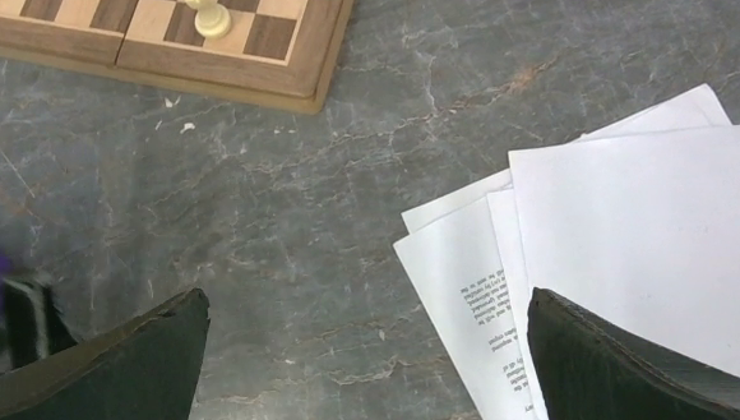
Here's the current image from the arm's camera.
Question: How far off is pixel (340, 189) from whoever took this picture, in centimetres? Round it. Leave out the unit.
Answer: 36

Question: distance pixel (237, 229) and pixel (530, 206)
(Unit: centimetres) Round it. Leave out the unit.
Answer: 19

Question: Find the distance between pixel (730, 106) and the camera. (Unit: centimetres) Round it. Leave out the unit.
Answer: 34

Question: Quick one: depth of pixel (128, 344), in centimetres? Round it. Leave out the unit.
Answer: 10

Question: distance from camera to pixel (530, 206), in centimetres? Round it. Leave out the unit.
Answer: 34

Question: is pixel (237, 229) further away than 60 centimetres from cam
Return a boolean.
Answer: false

